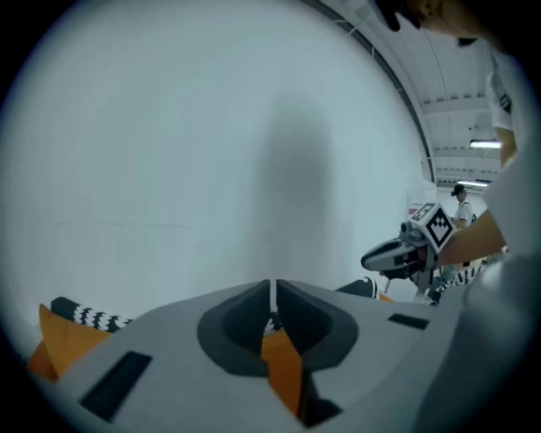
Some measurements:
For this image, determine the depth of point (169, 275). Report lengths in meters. 0.258
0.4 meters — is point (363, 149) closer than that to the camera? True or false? false
